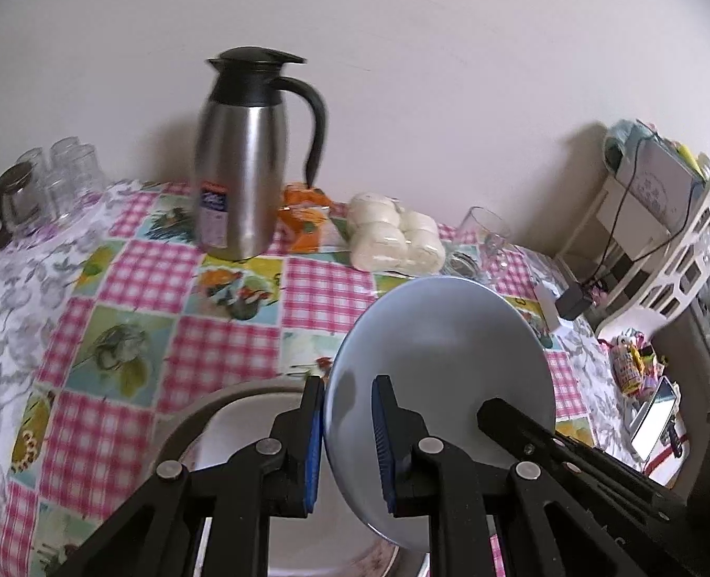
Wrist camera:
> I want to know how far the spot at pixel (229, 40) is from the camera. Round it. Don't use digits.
thirty-seven centimetres
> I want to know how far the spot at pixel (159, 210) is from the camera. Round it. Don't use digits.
forty-five centimetres
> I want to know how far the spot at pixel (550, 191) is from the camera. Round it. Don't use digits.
sixty-three centimetres
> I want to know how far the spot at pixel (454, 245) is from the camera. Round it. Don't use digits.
fifty-one centimetres
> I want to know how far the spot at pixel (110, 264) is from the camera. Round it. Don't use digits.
thirty-five centimetres
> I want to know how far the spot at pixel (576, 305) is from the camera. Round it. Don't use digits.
forty-seven centimetres
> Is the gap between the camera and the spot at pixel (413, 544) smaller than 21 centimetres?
yep
